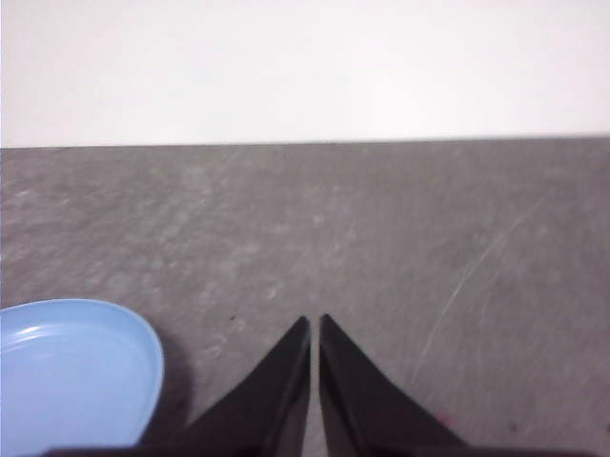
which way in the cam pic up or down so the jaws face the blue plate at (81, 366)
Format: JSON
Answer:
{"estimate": "down"}
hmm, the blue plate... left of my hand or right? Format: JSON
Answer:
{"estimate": "left"}
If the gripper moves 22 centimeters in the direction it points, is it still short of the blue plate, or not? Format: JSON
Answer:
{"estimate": false}
